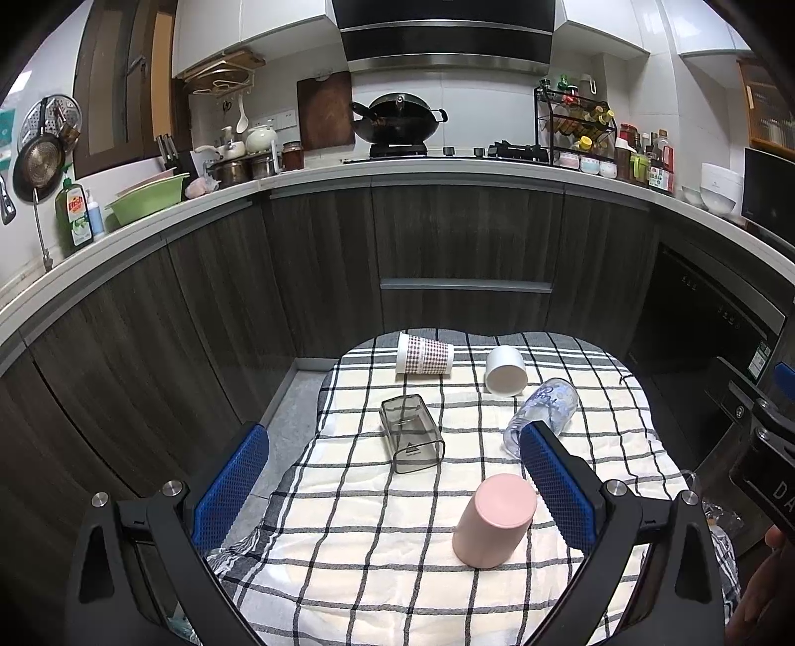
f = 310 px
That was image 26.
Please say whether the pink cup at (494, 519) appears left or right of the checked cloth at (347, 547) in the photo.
right
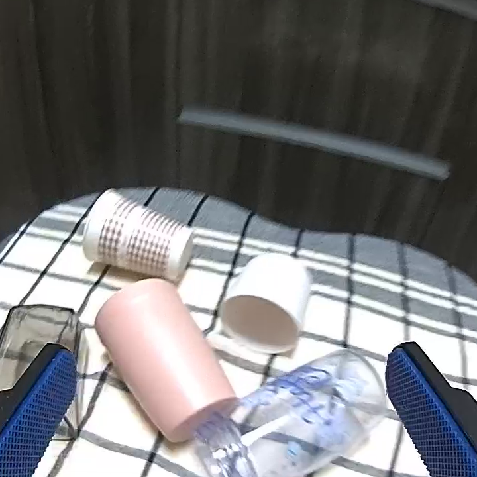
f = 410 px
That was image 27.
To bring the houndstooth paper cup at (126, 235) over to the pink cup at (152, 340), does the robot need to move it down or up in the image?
down
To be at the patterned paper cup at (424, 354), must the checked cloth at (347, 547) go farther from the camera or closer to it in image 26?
farther
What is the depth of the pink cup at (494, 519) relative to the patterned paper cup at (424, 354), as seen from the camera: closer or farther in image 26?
closer
